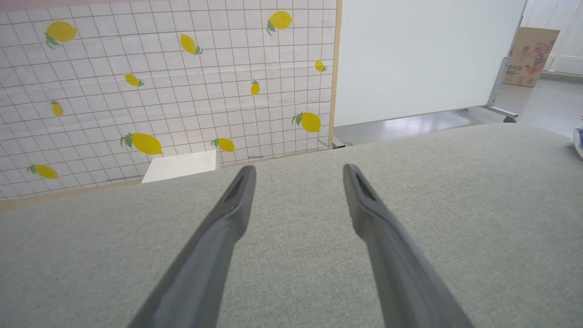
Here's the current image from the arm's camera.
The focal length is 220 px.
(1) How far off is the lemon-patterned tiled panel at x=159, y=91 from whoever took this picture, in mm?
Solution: The lemon-patterned tiled panel at x=159, y=91 sits about 694 mm away.
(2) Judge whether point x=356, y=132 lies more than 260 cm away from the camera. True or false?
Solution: false
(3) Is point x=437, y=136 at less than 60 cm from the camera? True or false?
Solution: true
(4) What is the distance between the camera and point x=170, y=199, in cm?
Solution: Somewhere near 29.1 cm.
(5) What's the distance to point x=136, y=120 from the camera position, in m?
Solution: Estimated at 0.720 m.
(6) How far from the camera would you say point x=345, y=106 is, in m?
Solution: Somewhere near 1.095 m.
